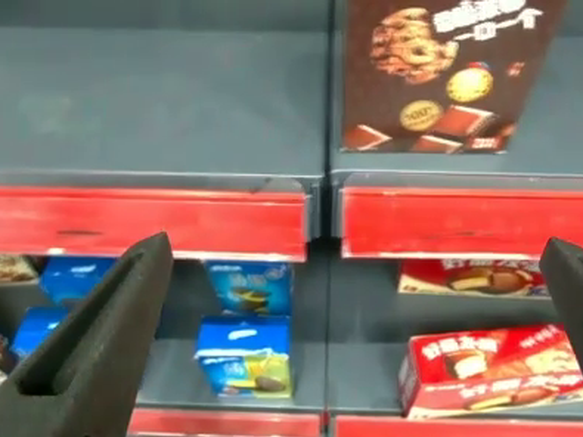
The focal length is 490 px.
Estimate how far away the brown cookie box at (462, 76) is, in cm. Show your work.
Physical size ≈ 8.9 cm
Edge pixels: (344, 76), (535, 76)
Size in the image = 535 - 344 = 191 px
Depth = focal length · physical size / size in the image = 490 · 8.9 / 191 = 22.8 cm
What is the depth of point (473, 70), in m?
0.225
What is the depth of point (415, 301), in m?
0.682
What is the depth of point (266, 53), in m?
0.346
